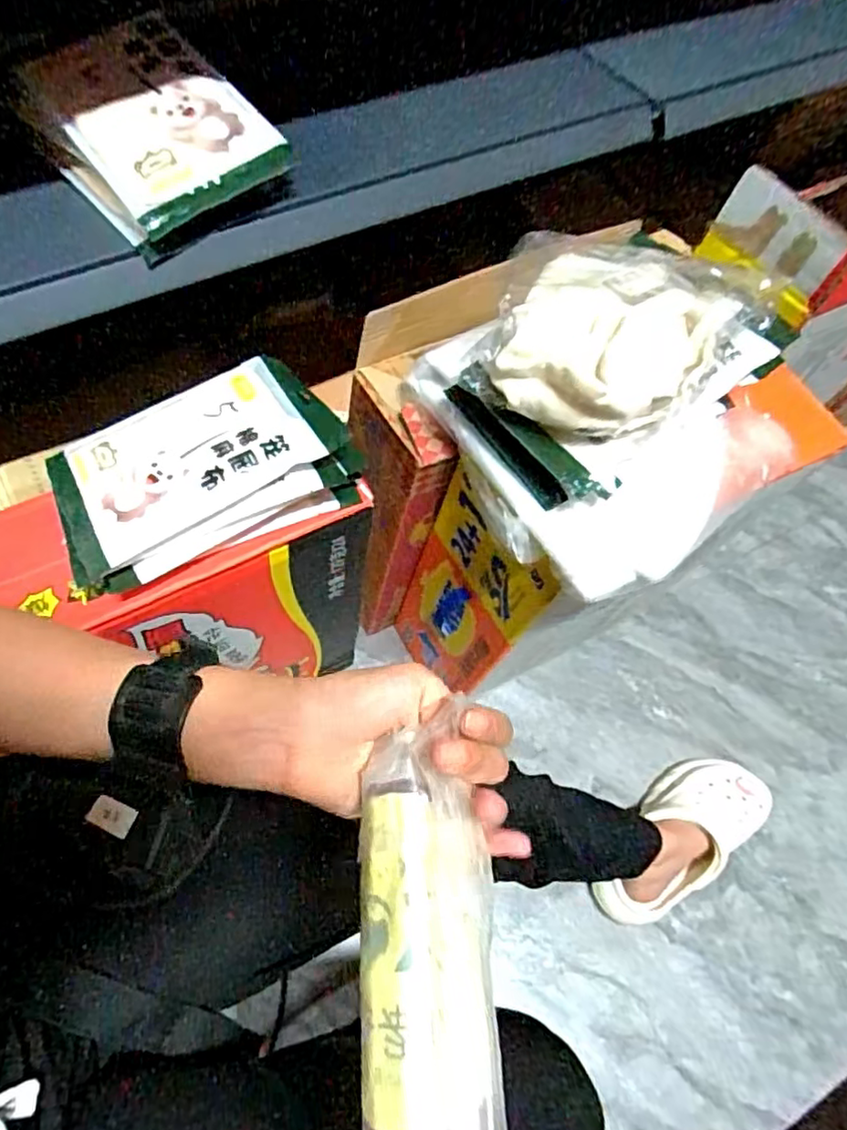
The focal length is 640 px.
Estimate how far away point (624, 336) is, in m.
0.43
